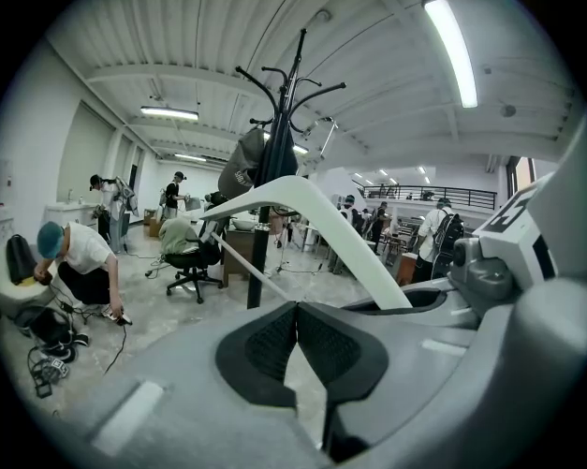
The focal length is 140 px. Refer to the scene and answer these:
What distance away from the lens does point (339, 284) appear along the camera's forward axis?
7.991ft

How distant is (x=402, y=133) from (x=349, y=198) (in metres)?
1.713

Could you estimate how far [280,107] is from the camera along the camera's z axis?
0.397m

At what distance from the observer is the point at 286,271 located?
2.668 m

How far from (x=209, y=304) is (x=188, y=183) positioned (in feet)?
16.088

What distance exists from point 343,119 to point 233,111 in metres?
2.198

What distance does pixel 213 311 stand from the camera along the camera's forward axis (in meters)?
1.247

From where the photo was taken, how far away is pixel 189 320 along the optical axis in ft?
3.362

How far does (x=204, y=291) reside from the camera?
4.993ft

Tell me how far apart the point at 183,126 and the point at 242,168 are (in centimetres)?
410.8

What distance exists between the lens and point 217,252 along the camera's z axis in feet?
5.102

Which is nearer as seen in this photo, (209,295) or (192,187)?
(209,295)

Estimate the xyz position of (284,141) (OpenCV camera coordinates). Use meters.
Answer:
(-0.033, -0.315, 0.429)

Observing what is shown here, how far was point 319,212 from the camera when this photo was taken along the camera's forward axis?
0.138 metres

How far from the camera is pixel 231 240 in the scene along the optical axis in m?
1.650

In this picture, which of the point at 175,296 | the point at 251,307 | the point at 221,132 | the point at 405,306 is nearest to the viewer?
the point at 405,306

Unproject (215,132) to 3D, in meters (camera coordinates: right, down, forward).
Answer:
(-1.993, -2.612, 2.897)

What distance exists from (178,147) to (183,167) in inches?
31.80

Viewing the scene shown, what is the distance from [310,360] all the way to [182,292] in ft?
6.389

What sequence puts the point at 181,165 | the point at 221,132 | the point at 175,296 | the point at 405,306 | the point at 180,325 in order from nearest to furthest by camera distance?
the point at 405,306, the point at 180,325, the point at 175,296, the point at 221,132, the point at 181,165

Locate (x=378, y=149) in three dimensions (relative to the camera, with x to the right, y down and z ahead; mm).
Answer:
(2003, -2022, 2735)

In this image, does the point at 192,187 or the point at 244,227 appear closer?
the point at 244,227

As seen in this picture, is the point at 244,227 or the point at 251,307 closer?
the point at 251,307
